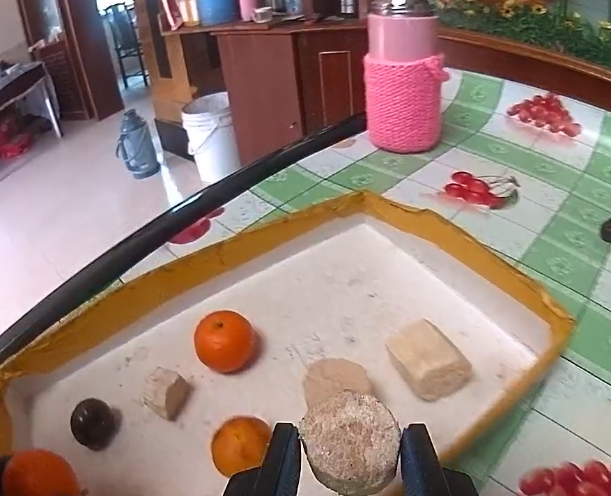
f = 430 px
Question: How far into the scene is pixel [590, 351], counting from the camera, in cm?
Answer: I'd estimate 21.6 cm.

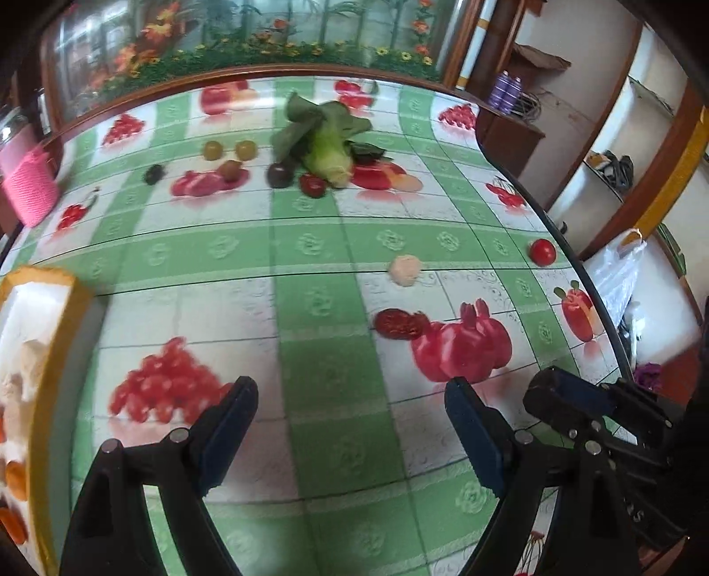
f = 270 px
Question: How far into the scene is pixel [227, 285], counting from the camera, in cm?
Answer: I'd estimate 17.1 cm.

